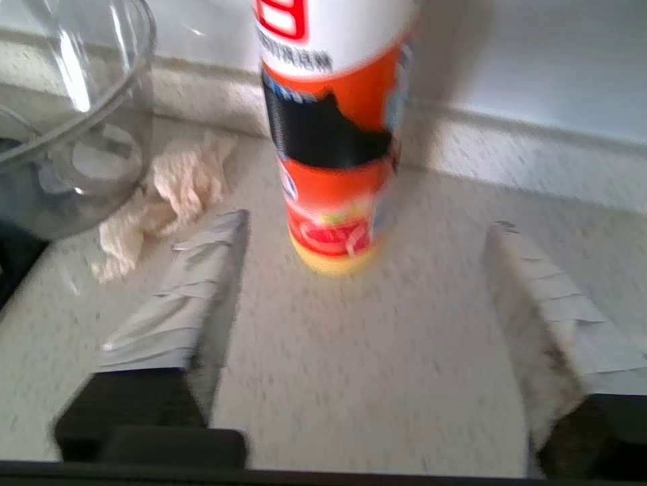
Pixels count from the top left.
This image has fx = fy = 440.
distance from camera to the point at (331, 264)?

about 242 millimetres

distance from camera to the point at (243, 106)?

about 300 millimetres

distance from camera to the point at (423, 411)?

about 213 millimetres

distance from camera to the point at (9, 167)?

about 187 millimetres

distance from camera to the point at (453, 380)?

about 221 millimetres

